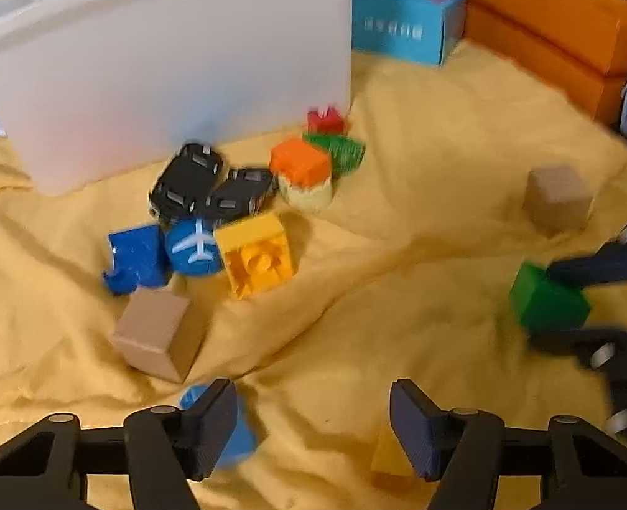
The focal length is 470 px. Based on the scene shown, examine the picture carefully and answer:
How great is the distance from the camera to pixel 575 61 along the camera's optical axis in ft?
1.066

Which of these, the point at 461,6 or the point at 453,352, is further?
the point at 461,6

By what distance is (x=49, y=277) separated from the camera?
23.1 cm

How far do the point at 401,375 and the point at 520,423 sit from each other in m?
0.056

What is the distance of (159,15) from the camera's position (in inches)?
9.14

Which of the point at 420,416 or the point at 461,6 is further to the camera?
the point at 461,6

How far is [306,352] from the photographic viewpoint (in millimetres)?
203

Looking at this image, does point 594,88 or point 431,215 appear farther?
point 594,88

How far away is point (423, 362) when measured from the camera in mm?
194

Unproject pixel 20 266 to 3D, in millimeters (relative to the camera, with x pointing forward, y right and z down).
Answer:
(242, -178, 5)

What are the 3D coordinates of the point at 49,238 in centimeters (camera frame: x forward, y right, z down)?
(26.4, -16.9, -1.3)

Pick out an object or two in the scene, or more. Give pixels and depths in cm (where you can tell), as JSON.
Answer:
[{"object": "yellow block", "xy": [390, 458], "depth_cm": 15.6}, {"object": "blue block", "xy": [237, 443]}]

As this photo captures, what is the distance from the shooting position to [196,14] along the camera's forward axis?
239mm

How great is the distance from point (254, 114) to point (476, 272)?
0.180 meters

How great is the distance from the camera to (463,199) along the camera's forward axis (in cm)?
26.5

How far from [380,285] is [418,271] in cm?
2.1

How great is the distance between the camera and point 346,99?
12.82 inches

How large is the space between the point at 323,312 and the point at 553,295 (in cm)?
10.6
